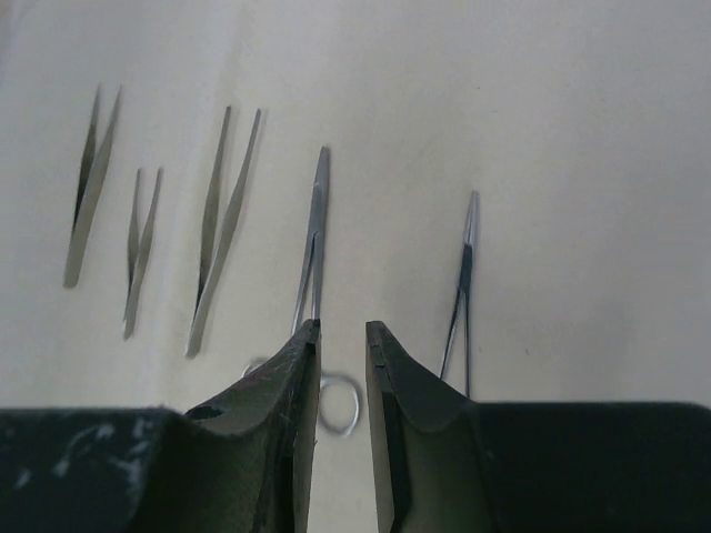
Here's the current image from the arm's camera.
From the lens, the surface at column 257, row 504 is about 2.4 inches away.
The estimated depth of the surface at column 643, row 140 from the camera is 6.7 inches.
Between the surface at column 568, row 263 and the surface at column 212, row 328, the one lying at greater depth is the surface at column 212, row 328.
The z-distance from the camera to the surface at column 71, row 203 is 11.1 inches.
